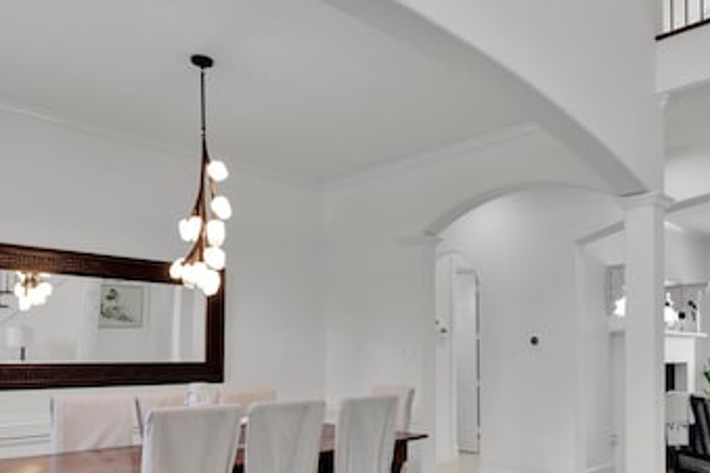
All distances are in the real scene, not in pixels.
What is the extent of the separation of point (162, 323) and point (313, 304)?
4.57 ft

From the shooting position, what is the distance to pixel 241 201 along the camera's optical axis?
5.78m

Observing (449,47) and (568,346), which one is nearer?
(449,47)

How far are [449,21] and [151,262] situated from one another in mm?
3475

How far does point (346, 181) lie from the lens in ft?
20.0

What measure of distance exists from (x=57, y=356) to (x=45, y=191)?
113 centimetres

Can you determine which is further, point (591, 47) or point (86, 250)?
point (86, 250)

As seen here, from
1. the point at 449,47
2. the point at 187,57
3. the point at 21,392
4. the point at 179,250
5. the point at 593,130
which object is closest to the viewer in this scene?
the point at 449,47

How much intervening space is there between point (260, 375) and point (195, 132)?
6.73ft

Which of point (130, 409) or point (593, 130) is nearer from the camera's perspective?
point (593, 130)

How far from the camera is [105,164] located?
5126mm

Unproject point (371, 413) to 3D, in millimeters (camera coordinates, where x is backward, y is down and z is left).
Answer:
(-3455, 980, -99)

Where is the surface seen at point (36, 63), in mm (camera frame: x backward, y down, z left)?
(-4094, -930, 1725)

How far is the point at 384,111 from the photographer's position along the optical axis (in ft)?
14.7

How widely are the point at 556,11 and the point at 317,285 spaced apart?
3.68m

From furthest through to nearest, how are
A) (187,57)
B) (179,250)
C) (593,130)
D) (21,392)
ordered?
(179,250)
(21,392)
(187,57)
(593,130)

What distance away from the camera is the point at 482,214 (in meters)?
6.30

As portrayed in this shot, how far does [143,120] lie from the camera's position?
4.89 meters

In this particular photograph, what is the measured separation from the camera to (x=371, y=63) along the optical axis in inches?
148

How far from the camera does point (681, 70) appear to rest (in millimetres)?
3710

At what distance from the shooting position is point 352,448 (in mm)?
3412

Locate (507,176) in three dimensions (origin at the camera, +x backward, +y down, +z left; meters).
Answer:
(-4.74, -0.44, -1.16)

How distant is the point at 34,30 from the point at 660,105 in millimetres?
3473
